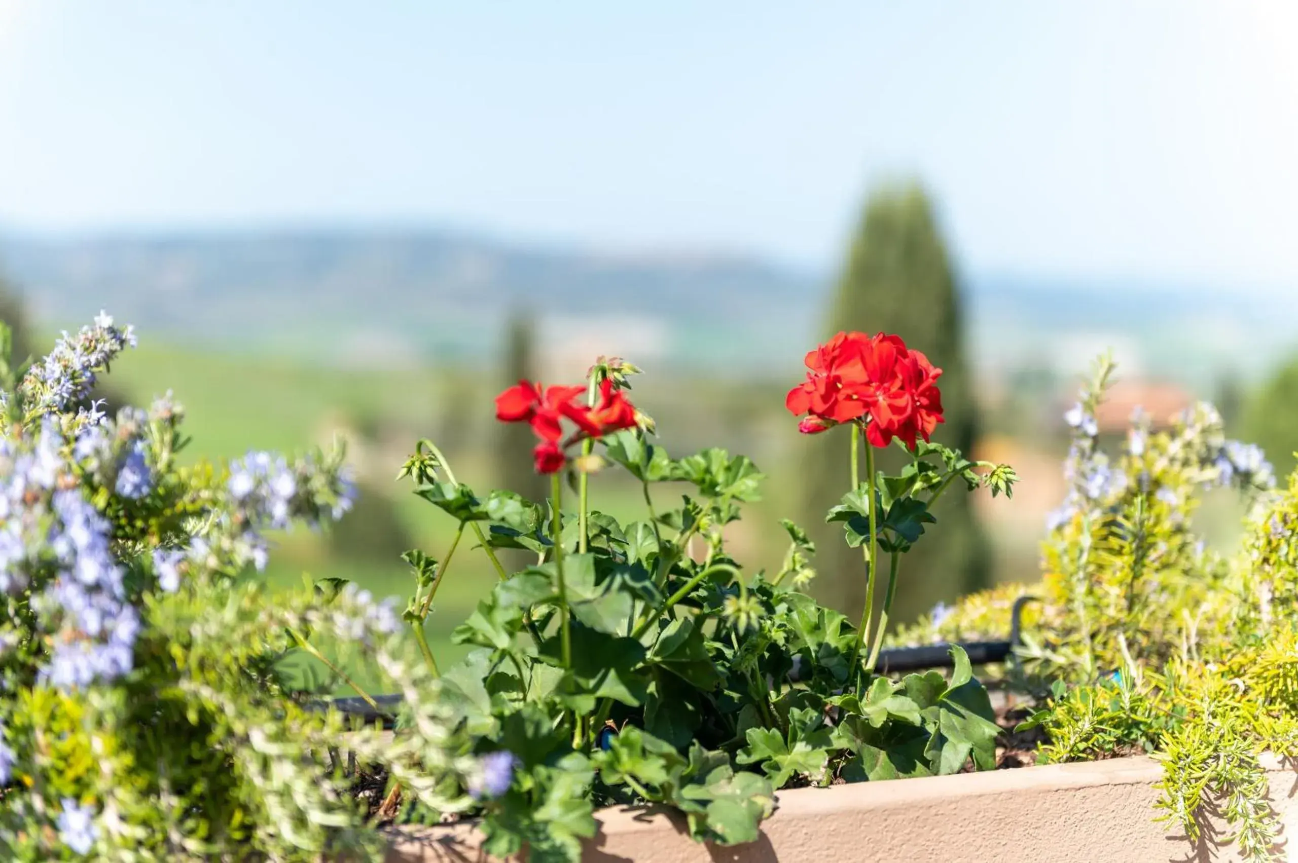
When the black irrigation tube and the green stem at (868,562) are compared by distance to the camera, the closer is the green stem.
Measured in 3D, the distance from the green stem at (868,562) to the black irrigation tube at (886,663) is 16 cm.
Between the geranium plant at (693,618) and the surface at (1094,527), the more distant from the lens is the surface at (1094,527).
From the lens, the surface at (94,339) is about 84 cm away.
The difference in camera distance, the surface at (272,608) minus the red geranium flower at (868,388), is -14 cm.
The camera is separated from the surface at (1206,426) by 109 cm.
